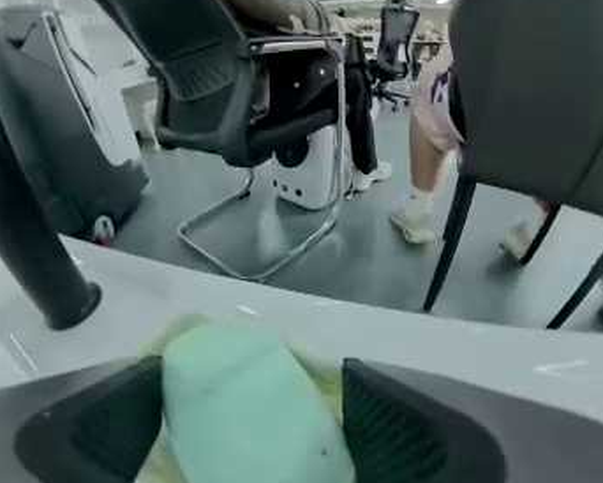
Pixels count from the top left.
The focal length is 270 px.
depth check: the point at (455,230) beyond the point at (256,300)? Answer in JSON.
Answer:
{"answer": true}
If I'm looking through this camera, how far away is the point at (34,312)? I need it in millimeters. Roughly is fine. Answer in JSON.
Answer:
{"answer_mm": 140}
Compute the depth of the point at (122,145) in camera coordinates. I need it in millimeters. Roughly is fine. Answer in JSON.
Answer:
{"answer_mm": 1066}
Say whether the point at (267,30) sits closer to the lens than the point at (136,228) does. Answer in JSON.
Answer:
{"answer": true}
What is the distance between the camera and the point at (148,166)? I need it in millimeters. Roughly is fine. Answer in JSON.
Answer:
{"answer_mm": 1579}
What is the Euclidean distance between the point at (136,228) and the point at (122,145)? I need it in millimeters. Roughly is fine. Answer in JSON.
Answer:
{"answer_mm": 445}
